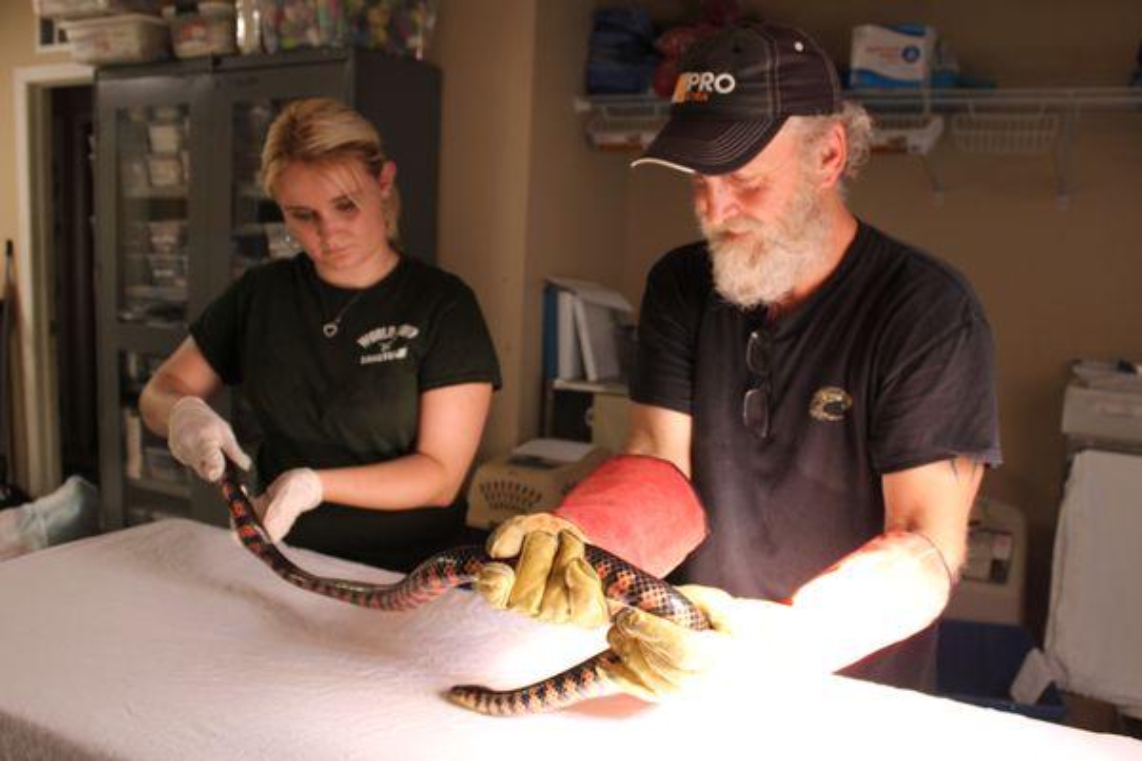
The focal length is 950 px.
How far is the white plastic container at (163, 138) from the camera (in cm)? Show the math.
Edges: (148, 138), (182, 138)
Real size ≈ 13.2 cm
Size in the image = 182 - 148 = 34 px
Distance = focal length × real size / size in the image = 950 × 13.2 / 34 = 368.8 cm
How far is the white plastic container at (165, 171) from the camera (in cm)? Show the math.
Edges: (147, 171), (188, 171)
Real size ≈ 15.8 cm
Size in the image = 188 - 147 = 41 px
Distance = focal length × real size / size in the image = 950 × 15.8 / 41 = 366.1 cm
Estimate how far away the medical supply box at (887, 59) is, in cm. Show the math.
Edges: (849, 56), (934, 56)
Real size ≈ 26.5 cm
Size in the image = 934 - 849 = 85 px
Distance = focal length × real size / size in the image = 950 × 26.5 / 85 = 296.2 cm
